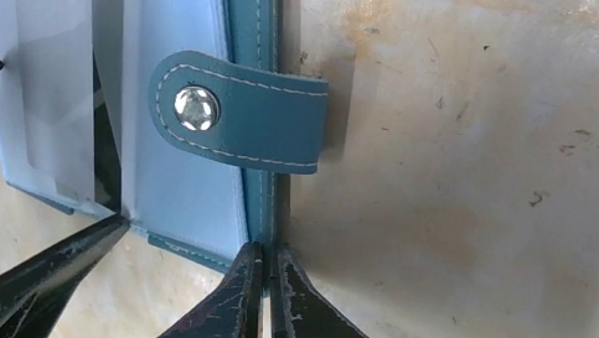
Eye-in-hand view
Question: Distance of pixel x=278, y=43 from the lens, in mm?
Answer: about 130 mm

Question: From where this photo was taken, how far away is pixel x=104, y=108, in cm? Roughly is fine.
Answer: about 17 cm

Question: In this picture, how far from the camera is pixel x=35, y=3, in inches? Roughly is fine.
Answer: about 7 in

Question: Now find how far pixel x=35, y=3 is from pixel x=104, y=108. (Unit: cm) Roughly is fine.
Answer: about 4 cm

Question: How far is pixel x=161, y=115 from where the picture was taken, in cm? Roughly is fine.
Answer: about 11 cm

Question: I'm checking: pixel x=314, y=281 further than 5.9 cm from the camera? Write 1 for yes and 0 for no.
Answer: 1

